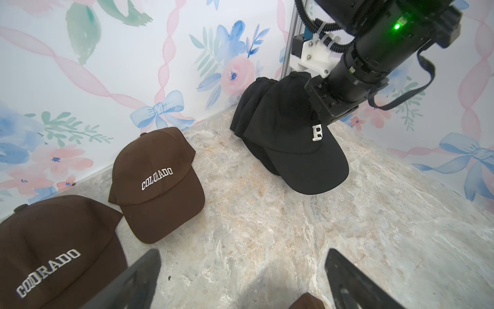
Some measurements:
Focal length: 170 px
Input: If something were placed exactly halfway between the black cap @ (285, 128) and the brown cap @ (157, 191), would it appear to the left of the black cap @ (285, 128)?
A) no
B) yes
Output: B)
Input: If the image were wrongly displayed as its mirror image, which way would one look from the black cap @ (285, 128) to find the brown cap @ (157, 191), right or left?
A) left
B) right
Output: B)
